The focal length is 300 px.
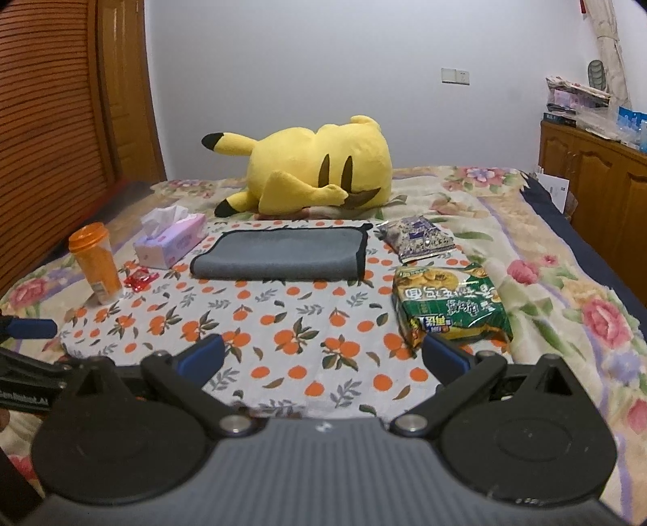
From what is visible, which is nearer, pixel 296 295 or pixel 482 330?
pixel 482 330

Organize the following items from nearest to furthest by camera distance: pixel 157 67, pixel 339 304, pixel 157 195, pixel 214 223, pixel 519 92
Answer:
1. pixel 339 304
2. pixel 214 223
3. pixel 157 195
4. pixel 519 92
5. pixel 157 67

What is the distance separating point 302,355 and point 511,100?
73.74 inches

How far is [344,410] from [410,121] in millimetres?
1682

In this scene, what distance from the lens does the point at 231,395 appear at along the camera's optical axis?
28.7cm

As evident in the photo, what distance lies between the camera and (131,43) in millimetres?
1250

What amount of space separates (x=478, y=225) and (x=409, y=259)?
268mm

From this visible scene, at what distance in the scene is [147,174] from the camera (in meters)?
1.72

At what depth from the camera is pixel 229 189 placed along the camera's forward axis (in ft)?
3.37

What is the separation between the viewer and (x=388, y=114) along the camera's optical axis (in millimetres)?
1553

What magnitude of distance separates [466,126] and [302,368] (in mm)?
1732

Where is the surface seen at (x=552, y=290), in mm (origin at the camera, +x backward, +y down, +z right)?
(-417, 45, 403)

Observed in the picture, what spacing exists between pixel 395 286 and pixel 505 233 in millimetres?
399

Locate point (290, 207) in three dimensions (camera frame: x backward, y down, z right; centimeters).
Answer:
(-71.1, -13.9, -8.2)

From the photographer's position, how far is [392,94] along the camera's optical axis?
1488mm

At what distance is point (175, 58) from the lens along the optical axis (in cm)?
147.9

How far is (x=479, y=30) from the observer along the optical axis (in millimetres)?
1161

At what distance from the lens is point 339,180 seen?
0.71 meters

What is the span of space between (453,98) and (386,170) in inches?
46.65

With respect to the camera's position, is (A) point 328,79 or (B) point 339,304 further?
(A) point 328,79

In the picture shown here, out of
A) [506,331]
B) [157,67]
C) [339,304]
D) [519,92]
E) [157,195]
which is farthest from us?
[157,67]

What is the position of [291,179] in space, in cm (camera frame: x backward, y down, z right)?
(-65.3, -19.1, -7.5)

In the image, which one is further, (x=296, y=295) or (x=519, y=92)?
(x=519, y=92)
